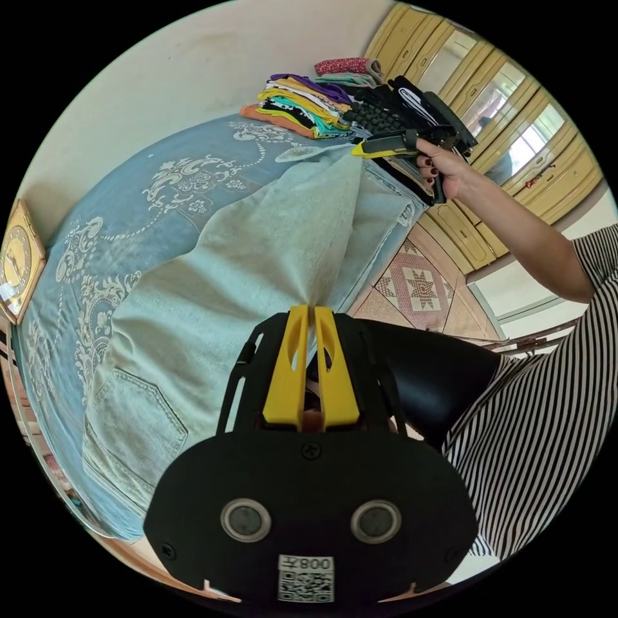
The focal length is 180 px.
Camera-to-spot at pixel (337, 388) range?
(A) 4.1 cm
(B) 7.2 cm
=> (B)
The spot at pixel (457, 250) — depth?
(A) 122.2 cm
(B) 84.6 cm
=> (A)
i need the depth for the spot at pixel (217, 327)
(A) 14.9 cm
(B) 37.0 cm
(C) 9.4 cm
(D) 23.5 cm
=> (D)
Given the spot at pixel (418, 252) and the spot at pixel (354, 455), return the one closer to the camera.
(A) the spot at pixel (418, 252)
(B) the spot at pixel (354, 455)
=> (B)
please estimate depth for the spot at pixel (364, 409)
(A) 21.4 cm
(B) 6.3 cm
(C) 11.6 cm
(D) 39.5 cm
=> (B)
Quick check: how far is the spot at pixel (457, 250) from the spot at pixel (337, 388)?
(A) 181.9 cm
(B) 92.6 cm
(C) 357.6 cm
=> (A)
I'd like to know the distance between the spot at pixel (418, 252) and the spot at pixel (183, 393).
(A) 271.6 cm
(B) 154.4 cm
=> (B)
